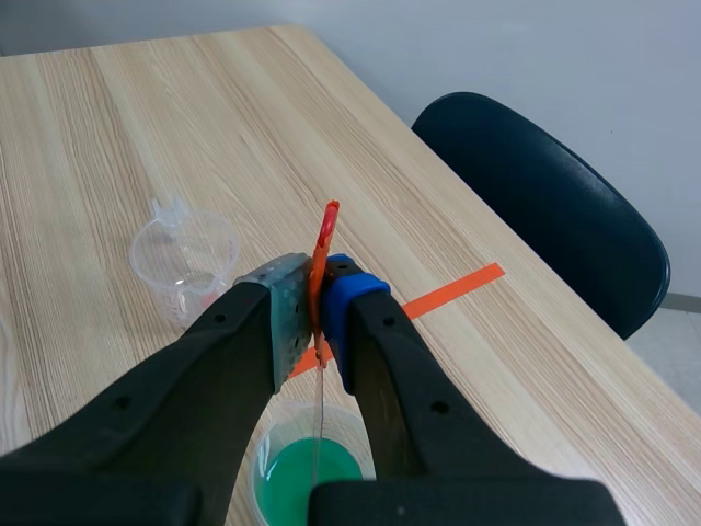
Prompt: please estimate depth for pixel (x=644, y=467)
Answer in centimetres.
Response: around 40.6 cm

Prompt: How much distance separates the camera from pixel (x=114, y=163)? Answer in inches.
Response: around 21.5 in

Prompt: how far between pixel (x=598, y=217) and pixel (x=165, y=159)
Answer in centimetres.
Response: around 57.0 cm

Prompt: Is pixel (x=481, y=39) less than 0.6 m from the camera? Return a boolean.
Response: false

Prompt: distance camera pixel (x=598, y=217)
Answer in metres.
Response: around 0.546 m

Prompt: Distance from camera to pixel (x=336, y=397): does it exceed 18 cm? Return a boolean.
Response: true

